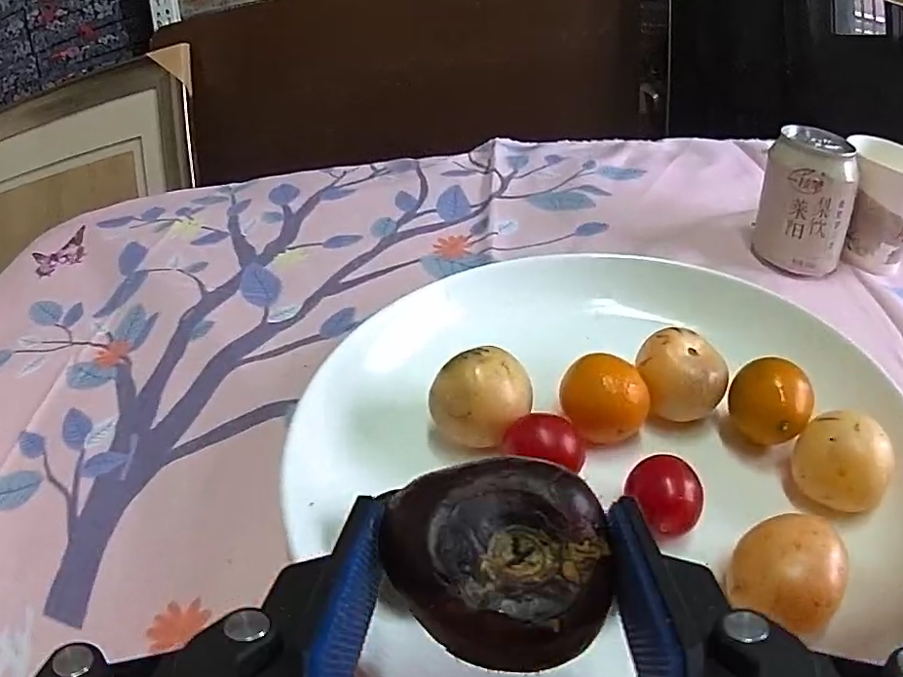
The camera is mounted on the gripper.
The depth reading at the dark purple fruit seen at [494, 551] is 10.4 cm.
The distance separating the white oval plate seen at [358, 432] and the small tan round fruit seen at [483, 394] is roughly 5.5 cm.
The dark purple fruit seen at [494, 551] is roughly 4.1 cm across.
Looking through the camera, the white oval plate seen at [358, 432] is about 23.7 cm away.
